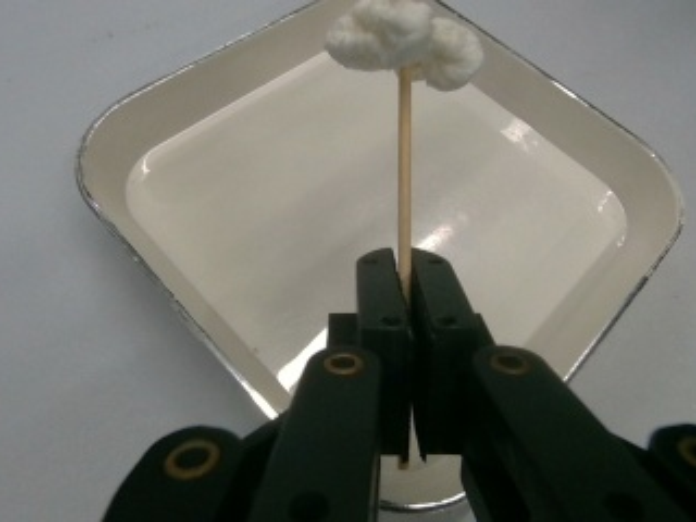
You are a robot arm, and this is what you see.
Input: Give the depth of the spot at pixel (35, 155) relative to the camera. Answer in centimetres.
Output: 15.7 cm
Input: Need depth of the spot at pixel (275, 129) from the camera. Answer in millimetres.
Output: 169 mm
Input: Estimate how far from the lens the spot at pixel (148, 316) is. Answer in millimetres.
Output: 135 mm
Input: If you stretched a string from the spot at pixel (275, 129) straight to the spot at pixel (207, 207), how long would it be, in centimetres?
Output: 4.0 cm
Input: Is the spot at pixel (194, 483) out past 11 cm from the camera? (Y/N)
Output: N
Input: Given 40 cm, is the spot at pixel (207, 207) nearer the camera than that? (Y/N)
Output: Y
